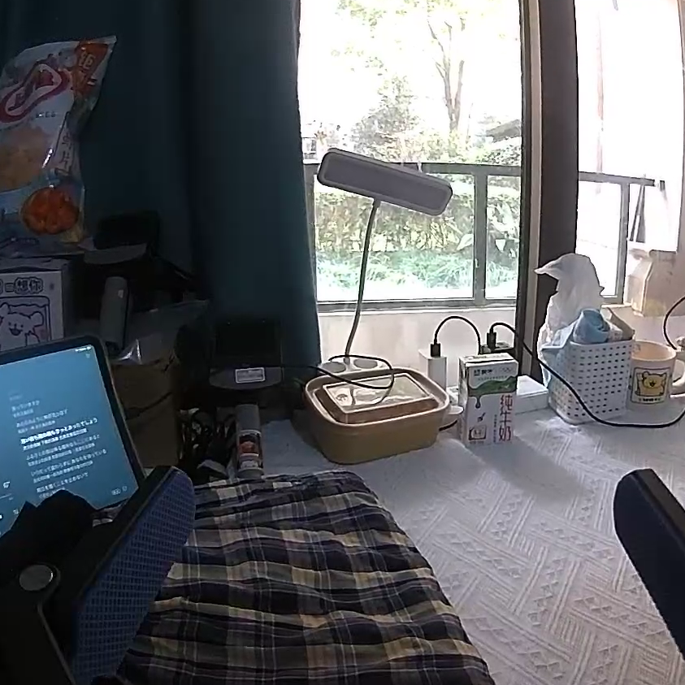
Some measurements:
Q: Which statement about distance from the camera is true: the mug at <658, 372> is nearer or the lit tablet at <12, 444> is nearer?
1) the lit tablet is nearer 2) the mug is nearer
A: 1) the lit tablet is nearer
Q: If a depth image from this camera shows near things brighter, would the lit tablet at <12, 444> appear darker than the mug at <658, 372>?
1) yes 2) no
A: 2) no
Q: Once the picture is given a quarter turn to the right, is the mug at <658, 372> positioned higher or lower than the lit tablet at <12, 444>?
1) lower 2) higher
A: 1) lower
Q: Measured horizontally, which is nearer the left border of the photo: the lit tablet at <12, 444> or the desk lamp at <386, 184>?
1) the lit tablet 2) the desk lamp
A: 1) the lit tablet
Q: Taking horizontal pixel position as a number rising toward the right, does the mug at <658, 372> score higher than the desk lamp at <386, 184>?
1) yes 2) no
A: 1) yes
